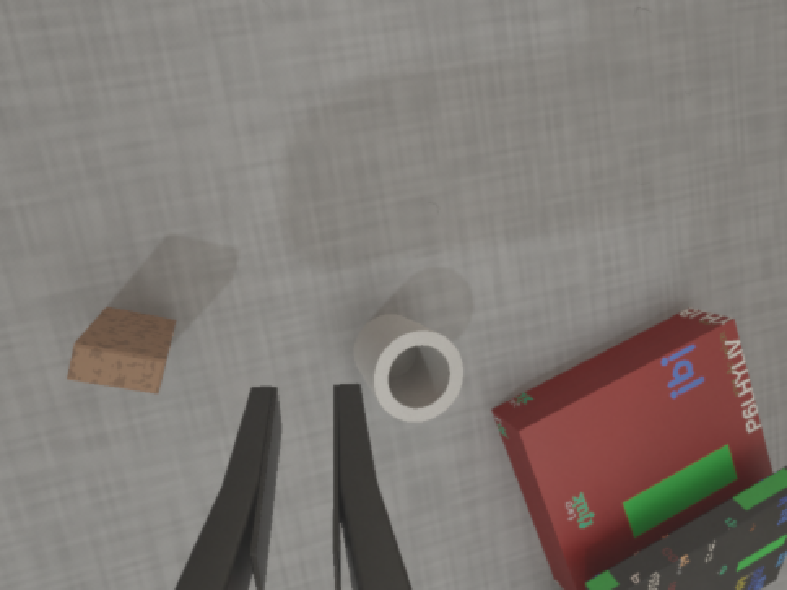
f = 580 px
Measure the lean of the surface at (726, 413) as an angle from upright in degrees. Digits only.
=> 90
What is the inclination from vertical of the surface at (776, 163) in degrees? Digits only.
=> 90
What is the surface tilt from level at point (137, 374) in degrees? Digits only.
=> 0
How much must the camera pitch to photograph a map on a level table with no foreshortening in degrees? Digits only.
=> 21
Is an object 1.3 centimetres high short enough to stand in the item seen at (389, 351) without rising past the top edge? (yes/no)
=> yes
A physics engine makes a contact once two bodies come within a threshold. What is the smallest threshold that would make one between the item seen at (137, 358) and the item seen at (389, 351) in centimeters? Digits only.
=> 6.5
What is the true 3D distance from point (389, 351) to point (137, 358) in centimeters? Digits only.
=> 7.8
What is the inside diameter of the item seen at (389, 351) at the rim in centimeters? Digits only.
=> 2.2
